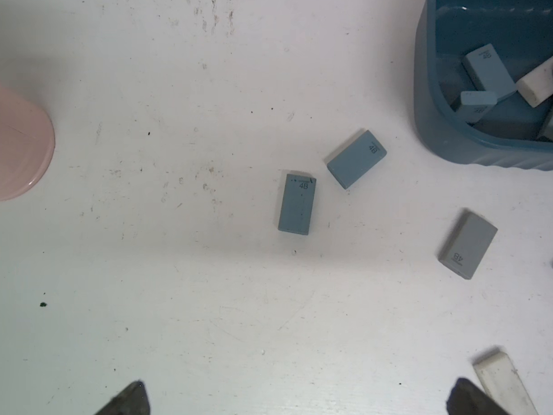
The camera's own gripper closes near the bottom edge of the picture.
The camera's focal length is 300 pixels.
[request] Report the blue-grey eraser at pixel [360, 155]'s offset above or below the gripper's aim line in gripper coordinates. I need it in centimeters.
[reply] 2.2 cm up.
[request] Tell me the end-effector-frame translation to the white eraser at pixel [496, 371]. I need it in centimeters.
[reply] 14.3 cm to the right, 10.2 cm down, 9.0 cm forward.
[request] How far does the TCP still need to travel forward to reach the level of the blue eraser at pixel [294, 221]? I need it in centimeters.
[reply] 15.5 cm.
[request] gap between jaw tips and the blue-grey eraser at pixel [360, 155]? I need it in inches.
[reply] 7.6 in.
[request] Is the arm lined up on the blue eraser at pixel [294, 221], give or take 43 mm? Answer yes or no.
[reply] Yes.
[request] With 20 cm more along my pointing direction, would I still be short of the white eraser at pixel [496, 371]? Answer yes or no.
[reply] No.
